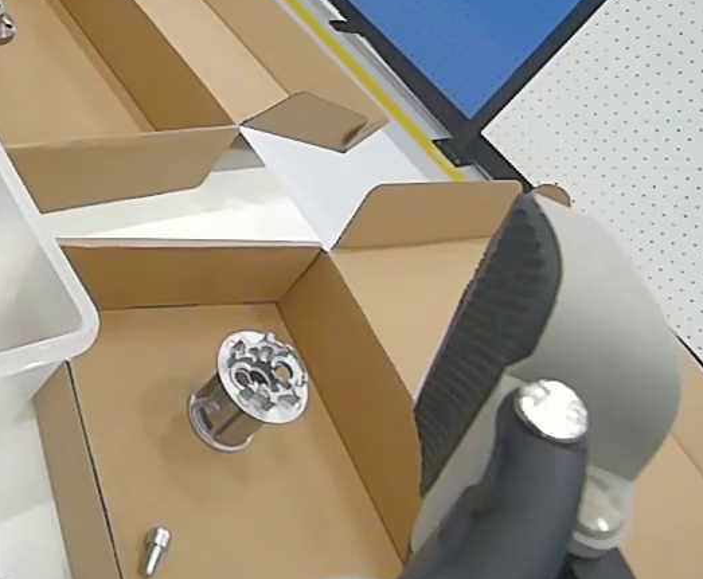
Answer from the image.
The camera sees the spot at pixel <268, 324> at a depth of 467 mm.
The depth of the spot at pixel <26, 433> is 317 mm.
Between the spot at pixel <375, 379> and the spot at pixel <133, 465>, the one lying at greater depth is the spot at pixel <375, 379>.
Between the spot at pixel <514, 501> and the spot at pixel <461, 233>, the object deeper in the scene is the spot at pixel <461, 233>.
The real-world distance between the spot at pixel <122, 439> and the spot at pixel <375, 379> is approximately 155 mm.
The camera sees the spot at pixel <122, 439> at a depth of 348 mm.
